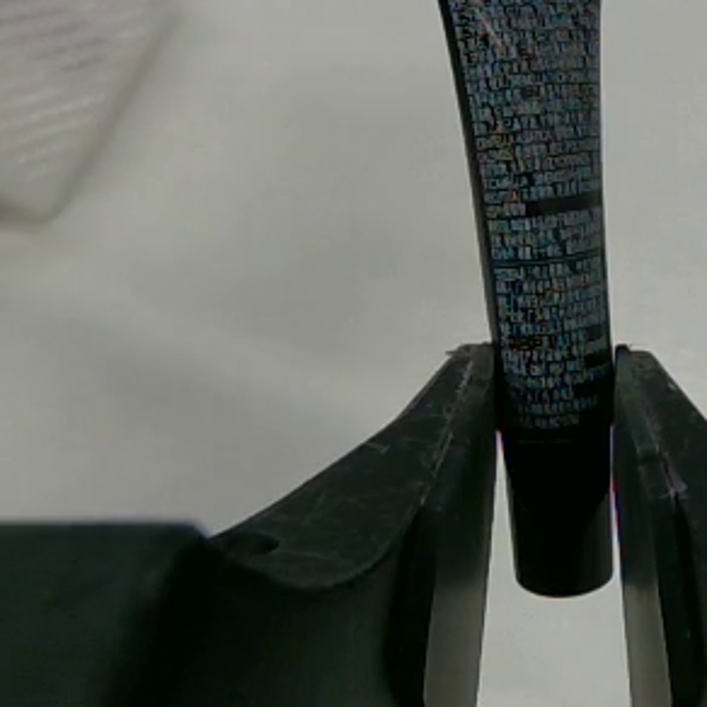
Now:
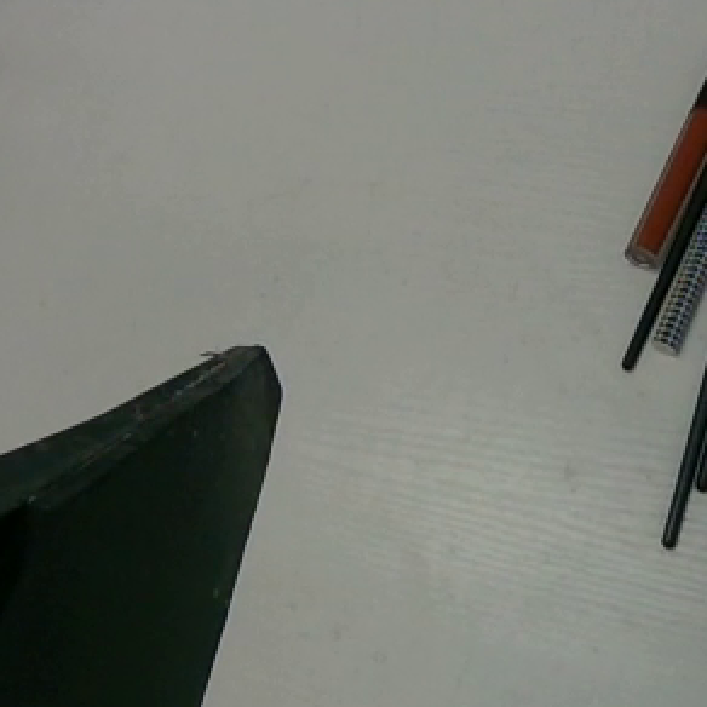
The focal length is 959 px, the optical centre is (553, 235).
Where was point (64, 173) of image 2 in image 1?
[274, 167]
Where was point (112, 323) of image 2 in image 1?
[321, 344]
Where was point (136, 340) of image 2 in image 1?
[346, 367]
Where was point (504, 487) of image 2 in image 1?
out of view
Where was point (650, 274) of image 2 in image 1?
out of view
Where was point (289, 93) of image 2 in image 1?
hidden
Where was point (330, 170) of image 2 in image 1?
hidden
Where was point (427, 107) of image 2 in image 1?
[668, 141]
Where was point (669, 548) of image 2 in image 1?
out of view
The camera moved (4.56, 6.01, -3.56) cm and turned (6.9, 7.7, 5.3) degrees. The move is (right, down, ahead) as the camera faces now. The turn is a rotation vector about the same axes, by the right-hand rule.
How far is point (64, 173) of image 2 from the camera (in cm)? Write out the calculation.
Match in image 1: (274, 167)
Lens distortion: small
Without the rotation = (274, 167) rotated by (-6.9, -7.7, -5.3) degrees = (128, 316)
Disparity in y = 316 - 173 = 143 px
Pixels from centre = 316 - 235 = 81 px
Depth = (focal length · move down - pixels from centre · move ahead) / disparity = (959 · 6.01 - 81 · (-3.56)) / 143 = (5763.59 - (-288.36)) / 143 = 6051.95 / 143 = 42.3 cm
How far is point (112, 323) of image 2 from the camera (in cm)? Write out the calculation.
Match in image 1: (321, 344)
Lens distortion: small
Without the rotation = (321, 344) rotated by (-6.9, -7.7, -5.3) degrees = (189, 499)
Disparity in y = 499 - 323 = 176 px
Pixels from centre = 499 - 235 = 264 px
Depth = (focal length · move down - pixels from centre · move ahead) / disparity = (959 · 6.01 - 264 · (-3.56)) / 176 = (5763.59 - (-939.84)) / 176 = 6703.43 / 176 = 38.1 cm
